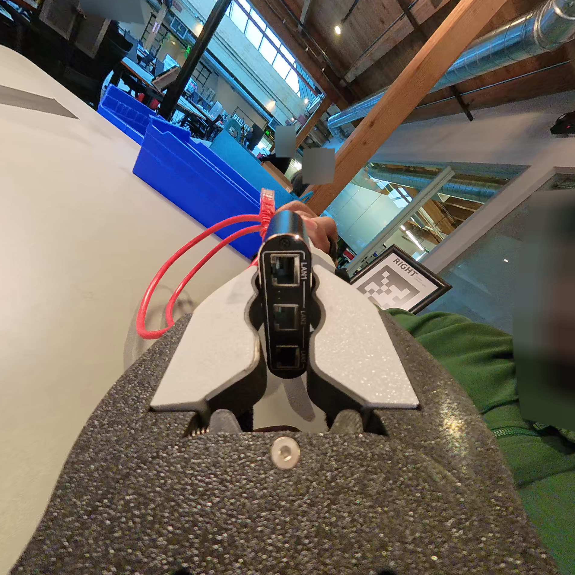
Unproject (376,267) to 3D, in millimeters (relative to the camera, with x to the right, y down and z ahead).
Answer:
(316, -70, 864)

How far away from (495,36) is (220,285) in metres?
2.724

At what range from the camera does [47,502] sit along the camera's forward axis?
0.375 feet

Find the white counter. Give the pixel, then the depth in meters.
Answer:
(60,217), 0.249 meters

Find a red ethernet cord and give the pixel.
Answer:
[173, 280]

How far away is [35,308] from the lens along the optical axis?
172 millimetres

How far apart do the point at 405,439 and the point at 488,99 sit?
14.194ft

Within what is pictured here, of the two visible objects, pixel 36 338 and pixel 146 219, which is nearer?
pixel 36 338

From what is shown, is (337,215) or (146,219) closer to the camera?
(146,219)

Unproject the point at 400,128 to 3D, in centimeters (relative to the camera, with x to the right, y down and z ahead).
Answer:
(213.8, -300.8, 459.6)

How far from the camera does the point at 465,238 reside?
6.936 feet

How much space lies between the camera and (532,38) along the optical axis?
1.496 m

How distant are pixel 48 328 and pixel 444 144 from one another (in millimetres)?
4174

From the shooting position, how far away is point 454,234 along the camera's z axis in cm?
222.4

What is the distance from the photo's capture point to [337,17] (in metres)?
4.007

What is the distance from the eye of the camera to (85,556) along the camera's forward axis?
3.7 cm

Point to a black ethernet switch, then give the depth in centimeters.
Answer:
(285,308), 11.2 centimeters

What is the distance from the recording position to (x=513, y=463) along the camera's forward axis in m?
0.261

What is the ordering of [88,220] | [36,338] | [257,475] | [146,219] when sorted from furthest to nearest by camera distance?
1. [146,219]
2. [88,220]
3. [36,338]
4. [257,475]

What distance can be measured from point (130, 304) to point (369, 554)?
0.253 metres
